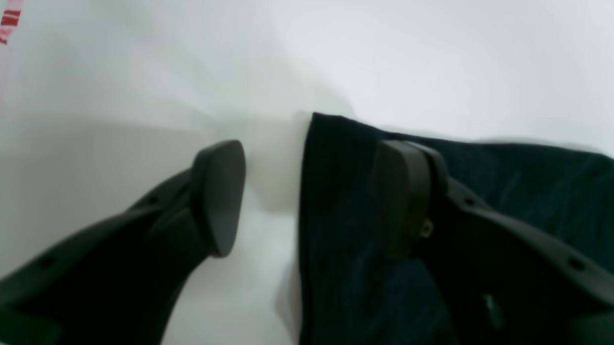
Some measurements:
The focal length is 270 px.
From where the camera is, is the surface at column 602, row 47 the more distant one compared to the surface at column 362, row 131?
yes
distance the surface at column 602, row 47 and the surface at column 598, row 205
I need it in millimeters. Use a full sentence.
Between the surface at column 602, row 47 and the surface at column 598, row 205, the distance is 89 millimetres.
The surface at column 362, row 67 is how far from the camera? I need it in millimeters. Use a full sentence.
The surface at column 362, row 67 is at a depth of 124 millimetres.
